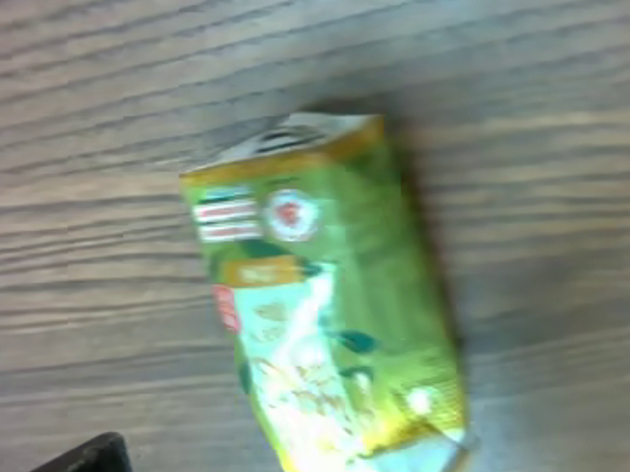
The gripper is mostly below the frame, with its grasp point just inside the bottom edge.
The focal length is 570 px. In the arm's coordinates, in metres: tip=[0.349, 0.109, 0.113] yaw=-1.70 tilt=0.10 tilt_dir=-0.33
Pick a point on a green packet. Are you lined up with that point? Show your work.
Green packet: pixel (328, 302)
Where the gripper would land: (392, 291)
Offset right in the image ≈ -0.018 m
Offset up in the image ≈ 0.000 m
Image right, in the arm's axes = (cos(yaw), sin(yaw)) = (cos(-1.70), sin(-1.70)) = (-0.129, -0.992)
Image up, in the arm's axes = (-sin(yaw), cos(yaw)) = (0.992, -0.129)
Move = offset right × image right + offset up × image up = -0.018 × (-0.129, -0.992) + 0.000 × (0.992, -0.129) = (0.002, 0.018) m
Target = tip + move = (0.349, 0.109) + (0.002, 0.018) = (0.351, 0.127) m
Distance to move = √(0.002² + 0.018²) = 0.018 m
Lined up (within 0.02 m)? 0.018 < 0.02, so yes
